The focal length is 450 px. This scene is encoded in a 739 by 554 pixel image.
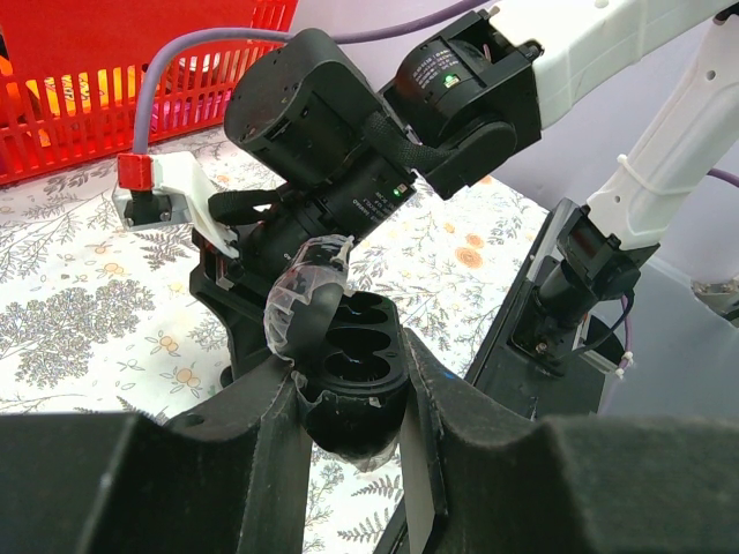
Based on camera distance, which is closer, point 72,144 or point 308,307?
point 308,307

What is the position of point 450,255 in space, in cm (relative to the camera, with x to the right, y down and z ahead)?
(11.5, -3.3, 57.8)

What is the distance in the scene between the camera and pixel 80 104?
0.43 m

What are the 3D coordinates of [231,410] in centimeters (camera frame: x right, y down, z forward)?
(-2.3, 2.3, 7.9)

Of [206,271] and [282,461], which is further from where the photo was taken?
[206,271]

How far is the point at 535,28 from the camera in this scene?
23.8cm

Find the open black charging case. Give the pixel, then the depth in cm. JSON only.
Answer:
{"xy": [346, 372], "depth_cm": 10.4}

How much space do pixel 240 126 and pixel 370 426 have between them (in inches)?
7.11

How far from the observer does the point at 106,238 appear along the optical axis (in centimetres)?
43.3

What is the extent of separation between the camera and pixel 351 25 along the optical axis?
78.5cm

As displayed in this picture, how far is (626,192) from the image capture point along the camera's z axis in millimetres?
408

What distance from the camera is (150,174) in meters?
0.25

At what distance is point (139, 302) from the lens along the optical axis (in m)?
0.40

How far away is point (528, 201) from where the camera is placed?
73.7 cm

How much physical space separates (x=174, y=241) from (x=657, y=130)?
1.474ft

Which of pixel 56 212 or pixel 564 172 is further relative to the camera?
pixel 564 172

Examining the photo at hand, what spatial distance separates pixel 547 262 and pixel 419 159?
440 mm

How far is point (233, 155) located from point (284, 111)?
15.84 inches
